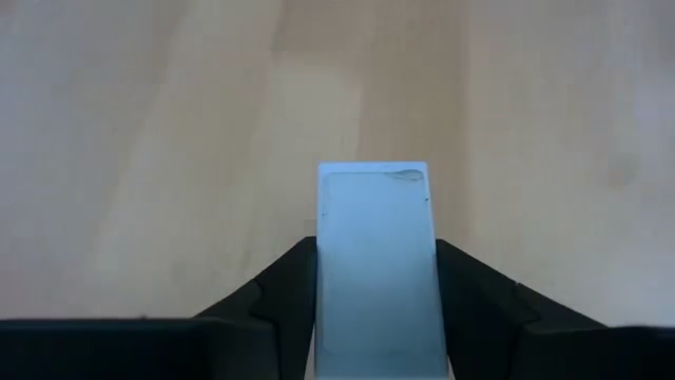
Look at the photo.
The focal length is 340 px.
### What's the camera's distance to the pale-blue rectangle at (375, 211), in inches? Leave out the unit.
3.9

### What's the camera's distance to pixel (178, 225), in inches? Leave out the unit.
5.0

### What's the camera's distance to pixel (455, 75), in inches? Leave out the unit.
6.2

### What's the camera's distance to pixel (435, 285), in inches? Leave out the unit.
3.6

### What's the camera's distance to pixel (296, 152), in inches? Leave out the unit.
5.5

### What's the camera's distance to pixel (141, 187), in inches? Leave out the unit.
5.3

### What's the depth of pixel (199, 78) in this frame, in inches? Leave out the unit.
6.1

